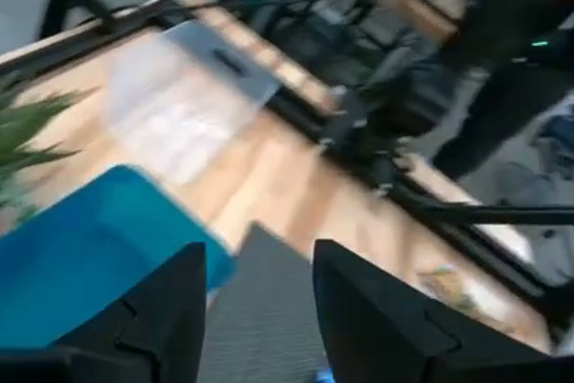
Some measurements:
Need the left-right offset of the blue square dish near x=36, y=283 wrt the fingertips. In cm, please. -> 15.3 centimetres left
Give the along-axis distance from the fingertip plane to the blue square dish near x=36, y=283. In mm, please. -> 209 millimetres
